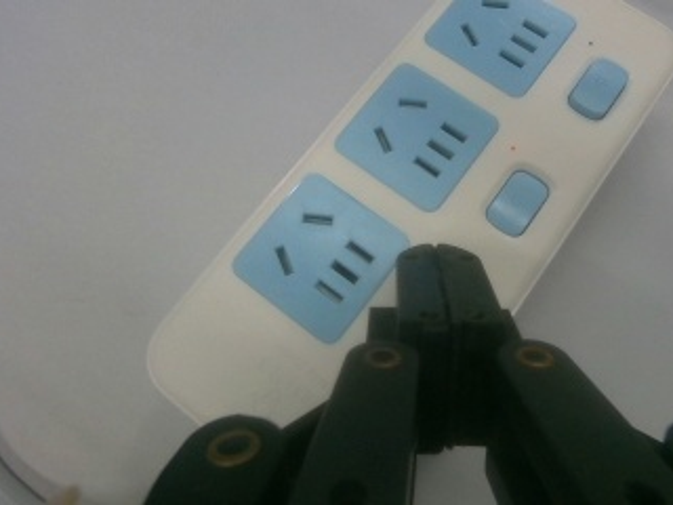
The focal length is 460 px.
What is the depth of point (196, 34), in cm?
16.9
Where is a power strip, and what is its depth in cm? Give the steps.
Position in the image: (465, 152)
Edges: (325, 133), (521, 302)
Span in pixels = sqrt((521 - 325)**2 + (302 - 133)**2) = 259 px
Real span ~ 6.9 cm
Depth = focal length * real span / span in pixels = 460 * 6.9 / 259 = 12.3 cm
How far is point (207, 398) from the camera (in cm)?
10.9
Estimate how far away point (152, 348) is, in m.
0.112
